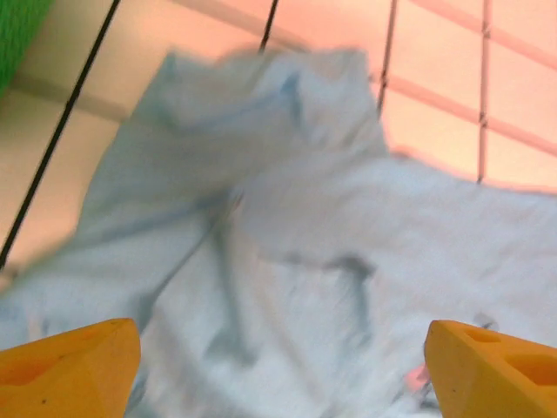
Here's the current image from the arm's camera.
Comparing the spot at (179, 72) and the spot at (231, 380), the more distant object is the spot at (179, 72).
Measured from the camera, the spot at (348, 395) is twenty-one centimetres away.
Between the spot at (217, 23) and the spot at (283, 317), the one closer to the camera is the spot at (283, 317).
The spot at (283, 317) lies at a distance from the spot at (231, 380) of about five centimetres.
